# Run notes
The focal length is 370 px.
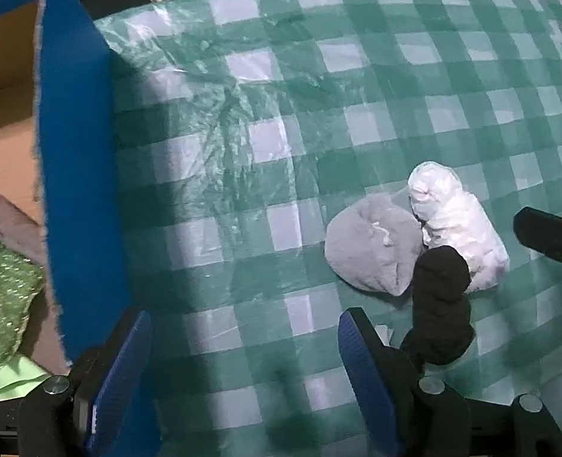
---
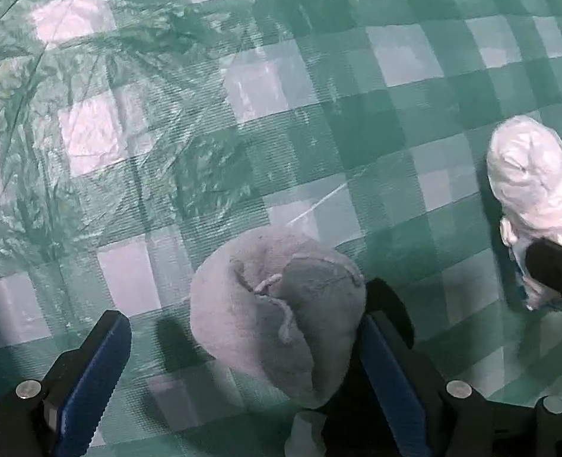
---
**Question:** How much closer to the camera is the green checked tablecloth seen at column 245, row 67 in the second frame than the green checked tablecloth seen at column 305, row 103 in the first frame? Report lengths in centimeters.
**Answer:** 10.9 centimeters

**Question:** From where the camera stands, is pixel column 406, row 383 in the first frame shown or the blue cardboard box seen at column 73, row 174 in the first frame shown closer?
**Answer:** pixel column 406, row 383 in the first frame shown

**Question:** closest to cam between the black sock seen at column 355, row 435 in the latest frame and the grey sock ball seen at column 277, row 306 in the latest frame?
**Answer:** the grey sock ball

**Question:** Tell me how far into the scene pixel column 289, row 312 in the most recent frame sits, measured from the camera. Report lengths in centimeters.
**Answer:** 10.0 centimeters

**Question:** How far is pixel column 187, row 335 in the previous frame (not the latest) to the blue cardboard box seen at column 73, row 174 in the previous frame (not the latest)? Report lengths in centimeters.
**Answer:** 12.9 centimeters

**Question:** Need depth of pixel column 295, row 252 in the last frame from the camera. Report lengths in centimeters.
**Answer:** 11.2 centimeters

